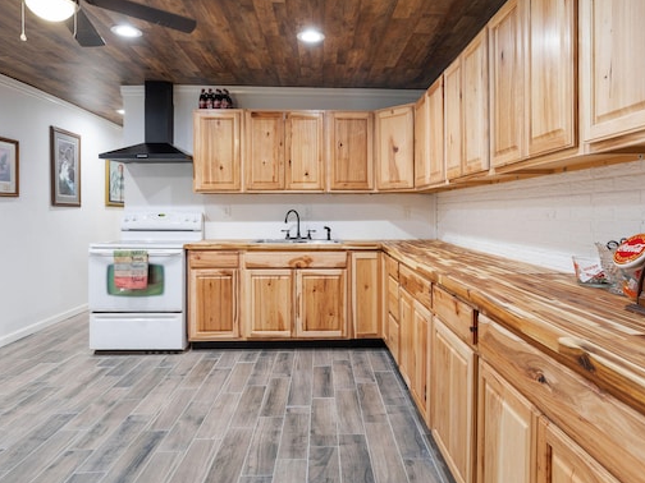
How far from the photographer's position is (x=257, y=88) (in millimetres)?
4322

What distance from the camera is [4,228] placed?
4.21 metres

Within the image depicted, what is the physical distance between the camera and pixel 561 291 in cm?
146

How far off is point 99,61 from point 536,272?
3737mm

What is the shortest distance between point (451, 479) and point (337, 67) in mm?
3181

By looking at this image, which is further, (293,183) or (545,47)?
(293,183)

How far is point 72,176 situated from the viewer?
5.25 m

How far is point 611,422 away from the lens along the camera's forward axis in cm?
77

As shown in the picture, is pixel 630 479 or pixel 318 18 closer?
pixel 630 479

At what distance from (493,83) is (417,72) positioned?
77.8 inches

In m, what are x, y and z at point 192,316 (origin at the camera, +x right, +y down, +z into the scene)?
(-1.15, 0.67, 3.87)

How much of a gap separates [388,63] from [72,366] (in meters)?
3.57

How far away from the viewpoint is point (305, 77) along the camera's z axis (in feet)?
13.1

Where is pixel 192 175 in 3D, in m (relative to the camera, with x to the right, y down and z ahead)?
(-1.29, -0.65, 4.36)

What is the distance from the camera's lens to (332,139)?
4052 millimetres

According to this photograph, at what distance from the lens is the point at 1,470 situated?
6.78 ft

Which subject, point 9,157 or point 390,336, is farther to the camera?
point 9,157

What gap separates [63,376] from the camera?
3309 millimetres

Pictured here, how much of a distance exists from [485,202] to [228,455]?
7.50ft

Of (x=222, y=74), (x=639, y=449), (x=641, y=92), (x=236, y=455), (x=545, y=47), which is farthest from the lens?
(x=222, y=74)

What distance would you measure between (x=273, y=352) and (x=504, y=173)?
2649mm

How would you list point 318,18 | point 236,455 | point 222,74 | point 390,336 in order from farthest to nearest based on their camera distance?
point 222,74, point 390,336, point 318,18, point 236,455

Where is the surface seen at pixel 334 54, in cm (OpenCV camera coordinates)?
(10, -148, 341)
